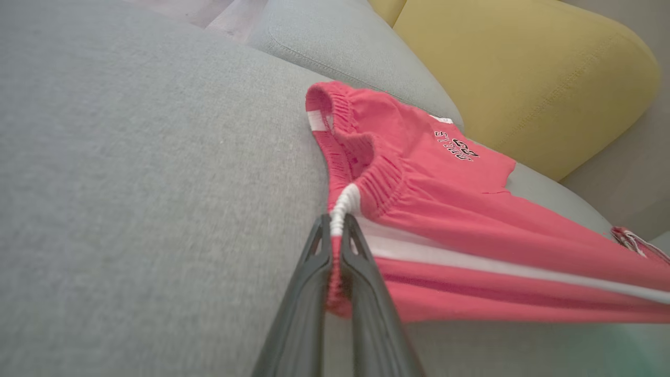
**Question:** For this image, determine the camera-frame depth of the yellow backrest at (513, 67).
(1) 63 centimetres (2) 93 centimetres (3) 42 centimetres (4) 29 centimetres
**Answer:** 1

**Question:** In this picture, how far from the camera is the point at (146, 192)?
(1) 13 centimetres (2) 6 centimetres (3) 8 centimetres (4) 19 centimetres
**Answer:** 1

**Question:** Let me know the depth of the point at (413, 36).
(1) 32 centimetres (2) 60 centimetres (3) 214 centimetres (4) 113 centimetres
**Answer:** 4

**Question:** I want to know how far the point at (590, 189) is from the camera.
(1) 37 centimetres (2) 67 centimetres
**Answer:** 2

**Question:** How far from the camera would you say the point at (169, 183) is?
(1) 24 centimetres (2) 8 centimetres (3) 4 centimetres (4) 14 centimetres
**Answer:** 4

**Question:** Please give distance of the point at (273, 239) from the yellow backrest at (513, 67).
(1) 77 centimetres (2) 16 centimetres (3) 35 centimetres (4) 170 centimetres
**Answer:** 1

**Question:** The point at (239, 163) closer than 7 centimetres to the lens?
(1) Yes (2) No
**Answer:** 2

